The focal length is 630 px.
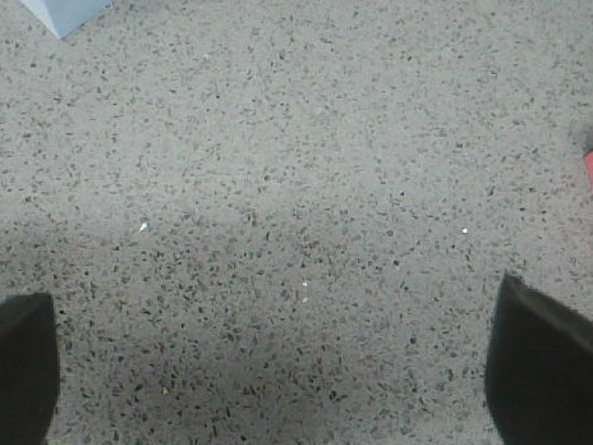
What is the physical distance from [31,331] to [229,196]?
189 millimetres

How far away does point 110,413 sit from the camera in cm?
24.6

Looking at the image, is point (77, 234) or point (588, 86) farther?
point (588, 86)

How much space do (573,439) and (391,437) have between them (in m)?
0.18

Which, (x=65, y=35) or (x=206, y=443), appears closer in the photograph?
(x=206, y=443)

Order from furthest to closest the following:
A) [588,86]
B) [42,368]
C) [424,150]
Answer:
[588,86] > [424,150] > [42,368]

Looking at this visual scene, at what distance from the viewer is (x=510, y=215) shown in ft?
0.95

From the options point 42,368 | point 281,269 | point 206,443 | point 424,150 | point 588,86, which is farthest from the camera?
point 588,86

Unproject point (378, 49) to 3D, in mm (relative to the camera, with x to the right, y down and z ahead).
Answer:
(41, -86, 307)

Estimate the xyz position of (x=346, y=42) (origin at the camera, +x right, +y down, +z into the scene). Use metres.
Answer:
(0.025, -0.089, 0.306)

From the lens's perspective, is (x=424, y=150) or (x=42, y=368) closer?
(x=42, y=368)

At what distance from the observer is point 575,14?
1.072ft

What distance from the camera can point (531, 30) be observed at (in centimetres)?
32.1

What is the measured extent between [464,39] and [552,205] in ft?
0.30

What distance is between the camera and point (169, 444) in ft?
0.81

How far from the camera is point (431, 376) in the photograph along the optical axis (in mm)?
265

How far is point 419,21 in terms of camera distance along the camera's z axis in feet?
1.03

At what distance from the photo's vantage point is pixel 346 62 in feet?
0.99

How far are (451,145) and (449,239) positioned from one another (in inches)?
1.83

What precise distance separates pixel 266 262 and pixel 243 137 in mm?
59

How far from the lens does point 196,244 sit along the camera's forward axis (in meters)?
0.27

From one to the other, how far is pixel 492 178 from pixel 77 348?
7.74 inches

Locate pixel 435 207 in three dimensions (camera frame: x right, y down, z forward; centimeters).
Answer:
(6.3, -0.7, 28.7)
